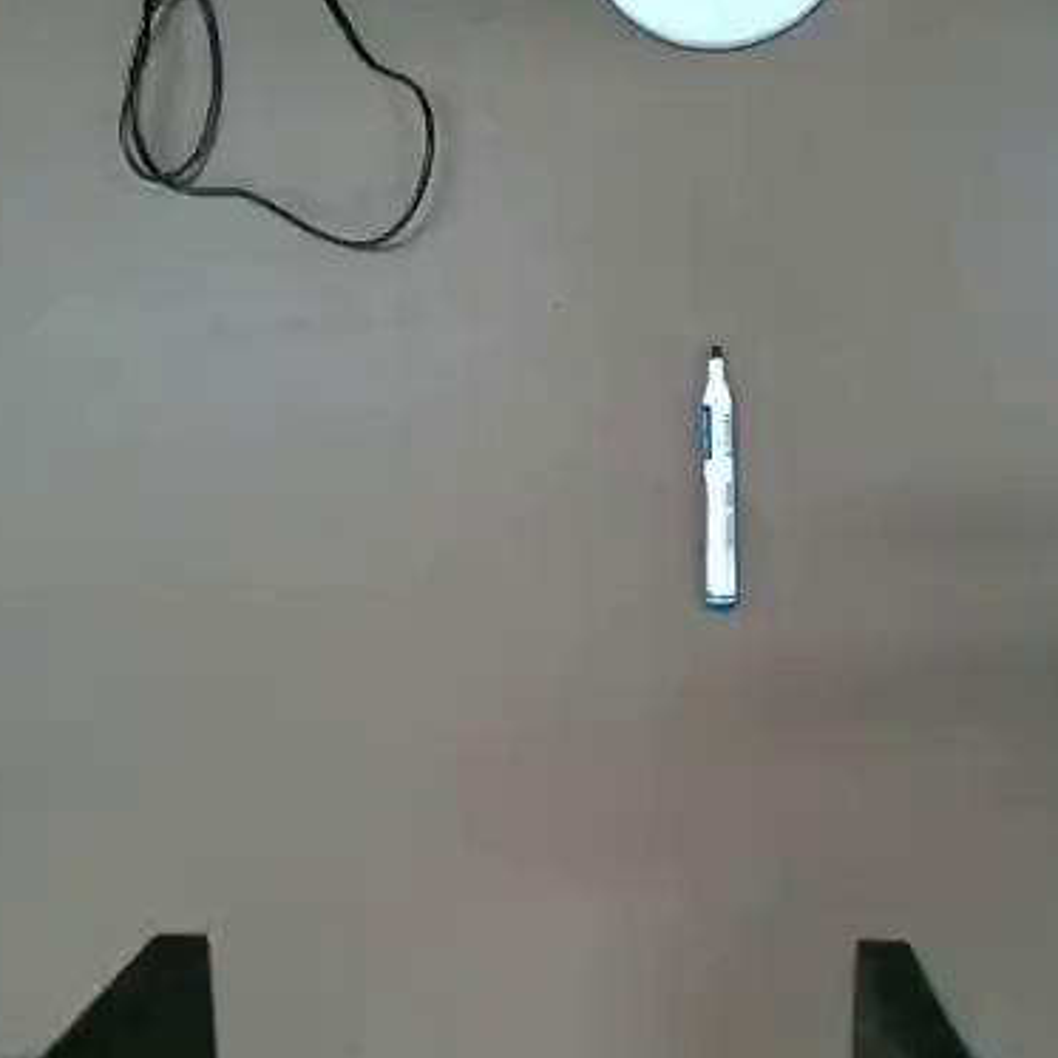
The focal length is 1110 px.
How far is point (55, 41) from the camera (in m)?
0.562
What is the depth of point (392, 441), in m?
0.586
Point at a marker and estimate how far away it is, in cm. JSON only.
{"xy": [716, 401], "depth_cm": 56.7}
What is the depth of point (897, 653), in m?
0.589
